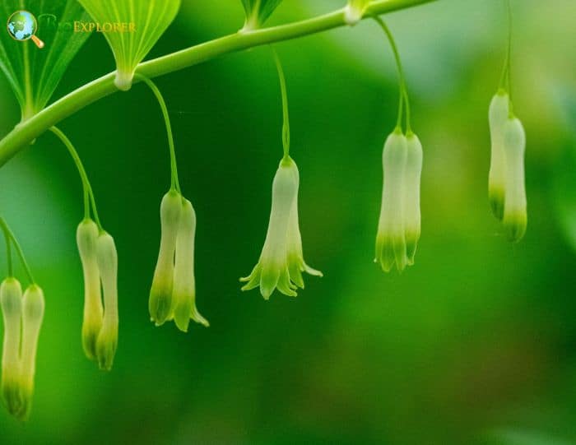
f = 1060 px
(1) How long is it, the drooping flower pair seen at (508, 167)? No need to be exact. Reply in plain English.
Solution: The longest measurement of the drooping flower pair seen at (508, 167) is around 2cm.
(2) How much distance separates the camera from the drooping flower pair seen at (508, 167)? No need to be exact. Reply in plain English.
Solution: The z-distance from the camera to the drooping flower pair seen at (508, 167) is 14cm.
(3) How far away does the bell-shaped flower seen at (392, 205) sit from the point where this was shot? No need to be exact. Reply in plain English.
Solution: The range from the camera to the bell-shaped flower seen at (392, 205) is 14cm.
